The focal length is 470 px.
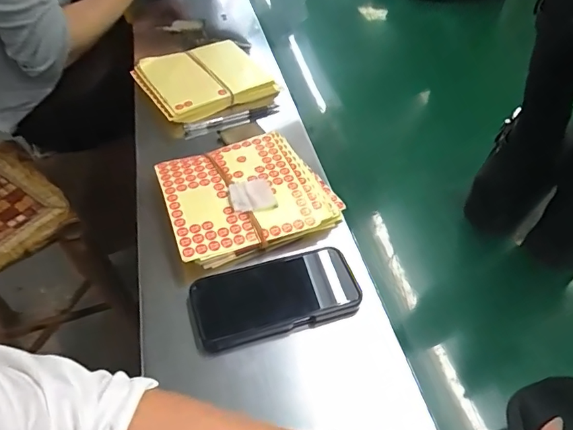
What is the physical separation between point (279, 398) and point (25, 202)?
74.6 centimetres

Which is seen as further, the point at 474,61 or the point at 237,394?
the point at 474,61

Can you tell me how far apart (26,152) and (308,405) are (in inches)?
35.46

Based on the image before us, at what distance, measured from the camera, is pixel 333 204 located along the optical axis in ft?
1.882

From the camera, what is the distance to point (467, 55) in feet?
4.388

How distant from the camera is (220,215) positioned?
0.533 m

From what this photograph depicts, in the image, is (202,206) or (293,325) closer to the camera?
(293,325)

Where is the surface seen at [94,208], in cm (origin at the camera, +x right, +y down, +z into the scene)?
(-45.6, -1.5, 111.8)

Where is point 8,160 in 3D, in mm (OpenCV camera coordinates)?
(-597, -117, 1010)

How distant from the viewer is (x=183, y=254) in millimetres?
499

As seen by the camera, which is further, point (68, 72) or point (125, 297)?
point (125, 297)

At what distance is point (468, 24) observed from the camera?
1238mm

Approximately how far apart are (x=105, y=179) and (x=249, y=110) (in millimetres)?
487

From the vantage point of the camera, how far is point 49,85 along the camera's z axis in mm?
841

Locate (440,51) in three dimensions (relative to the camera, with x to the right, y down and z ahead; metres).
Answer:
(0.453, -0.480, 1.380)

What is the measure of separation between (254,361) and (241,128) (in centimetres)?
34.1

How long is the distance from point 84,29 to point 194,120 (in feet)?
1.080

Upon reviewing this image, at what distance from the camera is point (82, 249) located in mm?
1012

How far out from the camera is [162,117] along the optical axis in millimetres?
705

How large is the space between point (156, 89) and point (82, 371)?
0.467 metres

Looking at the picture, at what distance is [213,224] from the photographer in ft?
1.723

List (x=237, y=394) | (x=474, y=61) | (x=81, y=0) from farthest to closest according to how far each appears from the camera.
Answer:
(x=474, y=61) → (x=81, y=0) → (x=237, y=394)

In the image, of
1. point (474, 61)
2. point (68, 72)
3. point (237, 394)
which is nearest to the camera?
point (237, 394)
